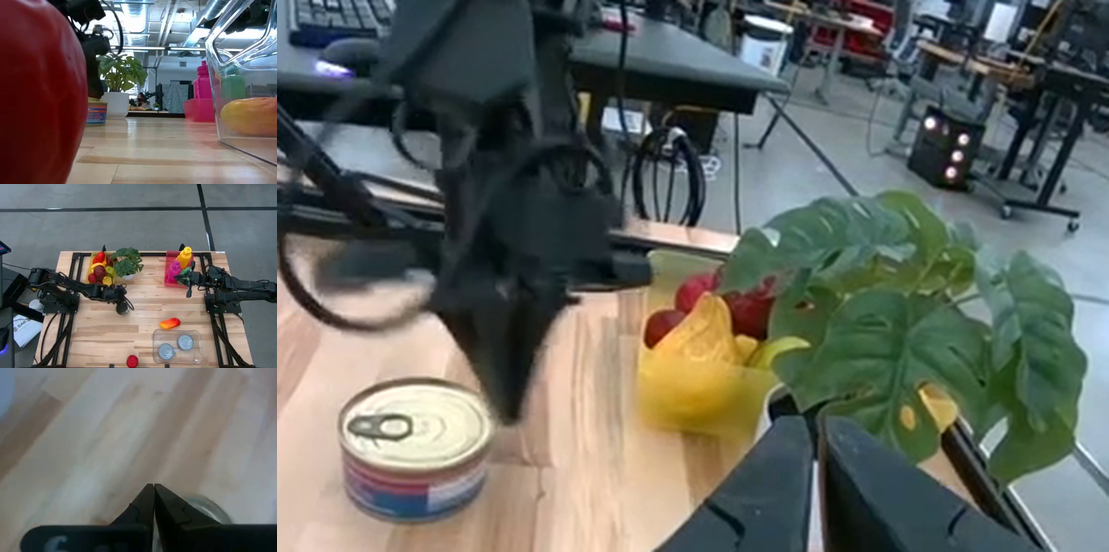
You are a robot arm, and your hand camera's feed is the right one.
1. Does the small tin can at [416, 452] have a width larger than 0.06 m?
Yes.
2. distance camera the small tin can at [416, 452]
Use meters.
0.400 m.
